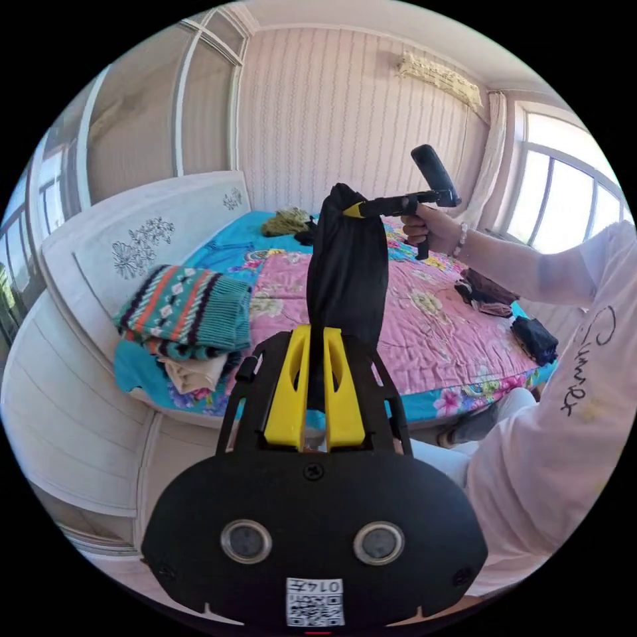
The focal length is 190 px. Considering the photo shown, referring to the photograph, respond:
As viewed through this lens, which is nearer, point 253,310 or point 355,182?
point 253,310

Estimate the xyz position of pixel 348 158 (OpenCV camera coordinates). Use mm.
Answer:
(302, -1916, 1638)

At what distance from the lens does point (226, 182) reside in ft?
4.256

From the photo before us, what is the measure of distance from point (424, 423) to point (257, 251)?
1310 millimetres

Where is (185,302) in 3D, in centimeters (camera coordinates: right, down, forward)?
(-40.3, -6.7, 46.3)

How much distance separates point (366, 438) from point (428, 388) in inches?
24.92

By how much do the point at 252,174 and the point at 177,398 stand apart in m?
2.316

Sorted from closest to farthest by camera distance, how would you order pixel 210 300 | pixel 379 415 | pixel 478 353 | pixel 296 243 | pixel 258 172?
pixel 379 415 < pixel 210 300 < pixel 478 353 < pixel 296 243 < pixel 258 172

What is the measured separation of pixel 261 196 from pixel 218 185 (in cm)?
77.0

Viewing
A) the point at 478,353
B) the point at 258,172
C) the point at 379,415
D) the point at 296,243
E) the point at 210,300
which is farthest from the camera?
the point at 258,172

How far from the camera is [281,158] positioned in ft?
5.191

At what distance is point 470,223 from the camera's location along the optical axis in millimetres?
1813

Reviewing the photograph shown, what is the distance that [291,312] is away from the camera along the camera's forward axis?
728 millimetres

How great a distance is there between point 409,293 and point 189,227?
1.426 m

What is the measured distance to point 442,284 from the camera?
1045 mm

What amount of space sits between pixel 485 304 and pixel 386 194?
1872mm

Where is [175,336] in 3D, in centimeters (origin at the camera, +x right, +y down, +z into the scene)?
(-39.1, 3.0, 40.8)

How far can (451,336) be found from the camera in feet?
2.367

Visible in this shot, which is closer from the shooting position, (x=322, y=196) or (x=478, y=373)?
(x=478, y=373)

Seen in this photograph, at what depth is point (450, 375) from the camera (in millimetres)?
583

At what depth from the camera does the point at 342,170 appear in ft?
5.687

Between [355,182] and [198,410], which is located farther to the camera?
[355,182]

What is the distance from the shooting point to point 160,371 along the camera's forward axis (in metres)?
0.480
